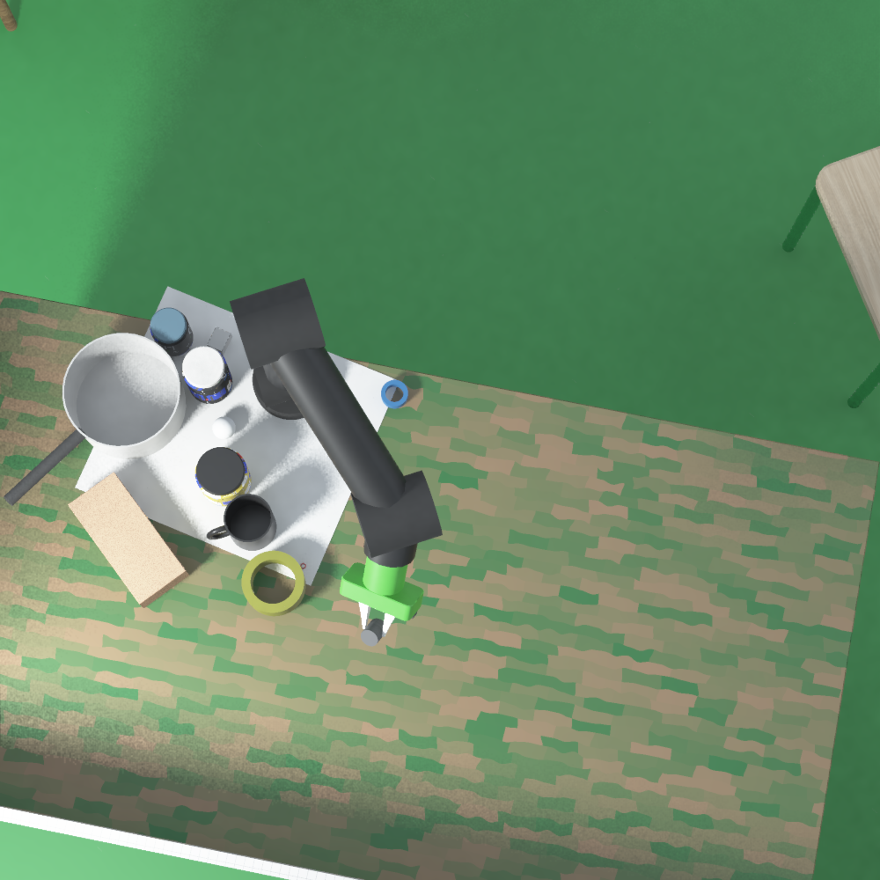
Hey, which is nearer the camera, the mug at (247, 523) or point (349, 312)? mug at (247, 523)
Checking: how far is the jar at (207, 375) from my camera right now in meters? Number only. 3.61
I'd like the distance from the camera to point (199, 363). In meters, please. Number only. 3.62
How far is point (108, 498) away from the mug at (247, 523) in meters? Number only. 0.24
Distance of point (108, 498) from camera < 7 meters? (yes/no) Yes
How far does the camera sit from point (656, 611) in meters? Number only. 3.66
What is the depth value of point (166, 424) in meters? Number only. 3.61
